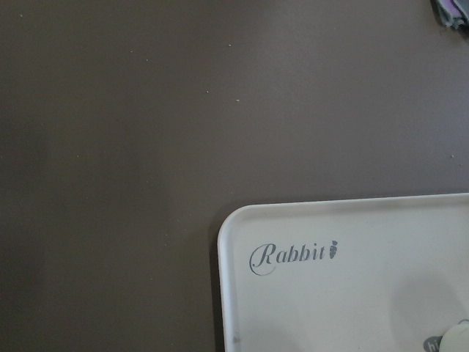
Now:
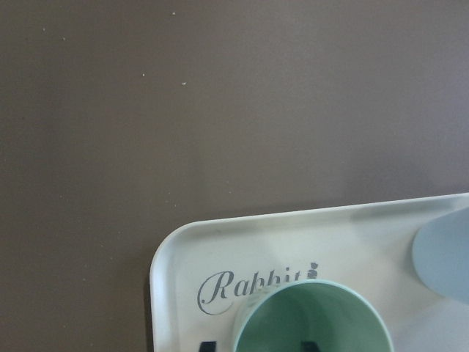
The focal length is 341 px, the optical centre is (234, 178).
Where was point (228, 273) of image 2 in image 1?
[271, 245]
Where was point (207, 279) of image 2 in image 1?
[256, 248]
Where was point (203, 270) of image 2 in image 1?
[253, 242]
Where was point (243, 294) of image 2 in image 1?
[283, 261]
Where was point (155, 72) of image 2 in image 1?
[217, 90]
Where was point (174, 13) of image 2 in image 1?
[231, 45]
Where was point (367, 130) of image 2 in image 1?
[375, 143]
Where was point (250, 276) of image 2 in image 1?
[287, 248]
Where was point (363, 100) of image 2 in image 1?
[372, 120]
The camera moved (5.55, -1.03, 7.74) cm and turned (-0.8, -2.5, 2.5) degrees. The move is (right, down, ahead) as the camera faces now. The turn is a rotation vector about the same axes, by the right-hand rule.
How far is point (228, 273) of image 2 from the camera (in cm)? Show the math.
Match in image 1: (271, 245)
Lens distortion: small
Corrected for the turn = (271, 245) rotated by (0.8, 2.5, -2.5) degrees = (289, 238)
Disparity in x = 289 - 228 = 61 px
Pixels from centre = 289 - 234 = 55 px
Depth = (focal length · move right - pixels from centre · move ahead) / disparity = (341 · 5.55 - 55 · 7.74) / 61 = (1892.55 - 425.7) / 61 = 1466.85 / 61 = 24.0 cm
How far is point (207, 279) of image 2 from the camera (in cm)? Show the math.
Match in image 1: (256, 248)
Lens distortion: small
Corrected for the turn = (256, 248) rotated by (0.8, 2.5, -2.5) degrees = (274, 242)
Disparity in x = 274 - 207 = 67 px
Pixels from centre = 274 - 234 = 40 px
Depth = (focal length · move right - pixels from centre · move ahead) / disparity = (341 · 5.55 - 40 · 7.74) / 67 = (1892.55 - 309.6) / 67 = 1582.95 / 67 = 23.6 cm
